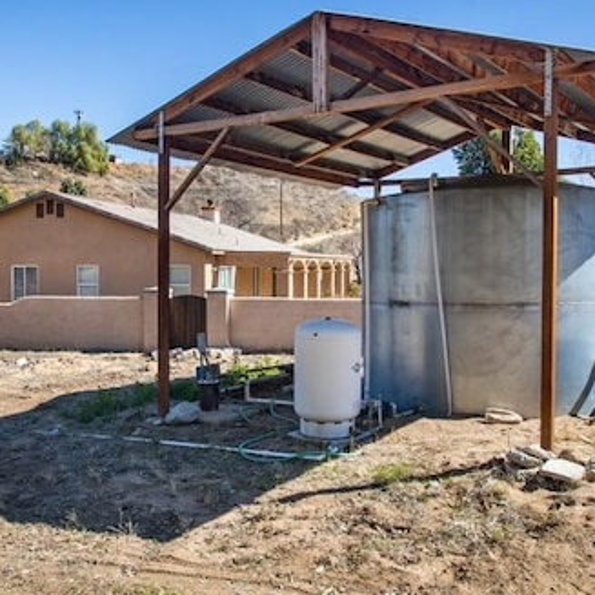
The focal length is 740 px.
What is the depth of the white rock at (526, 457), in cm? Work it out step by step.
Endpoints: (506, 452), (540, 465)
Actual span ≈ 28.8 cm
Span in the image = sqrt((540 - 506)^2 + (465 - 452)^2) = 36 px
Distance = focal length * actual span / span in the image = 740 * 28.8 / 36 = 592.0 cm
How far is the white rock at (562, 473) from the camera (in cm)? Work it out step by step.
Endpoints: (540, 466), (585, 477)
Actual span ≈ 34.3 cm
Span in the image = sqrt((585 - 540)^2 + (477 - 466)^2) = 46 px
Distance = focal length * actual span / span in the image = 740 * 34.3 / 46 = 551.8 cm
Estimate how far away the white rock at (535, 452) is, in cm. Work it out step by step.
Endpoints: (523, 445), (554, 458)
Actual span ≈ 27.5 cm
Span in the image = sqrt((554 - 523)^2 + (458 - 445)^2) = 34 px
Distance = focal length * actual span / span in the image = 740 * 27.5 / 34 = 598.5 cm
